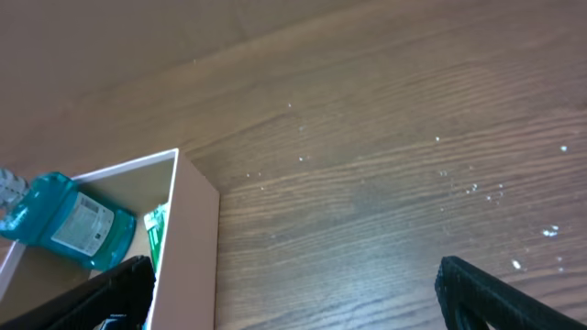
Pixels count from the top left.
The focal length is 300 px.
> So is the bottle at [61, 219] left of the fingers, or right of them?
left
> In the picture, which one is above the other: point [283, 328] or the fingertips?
the fingertips
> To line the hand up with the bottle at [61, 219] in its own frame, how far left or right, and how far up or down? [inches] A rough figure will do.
left: 10 inches, then down: 4 inches
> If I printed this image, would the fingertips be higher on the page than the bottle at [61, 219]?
no
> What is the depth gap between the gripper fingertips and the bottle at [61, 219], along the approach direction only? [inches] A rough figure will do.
~7 inches
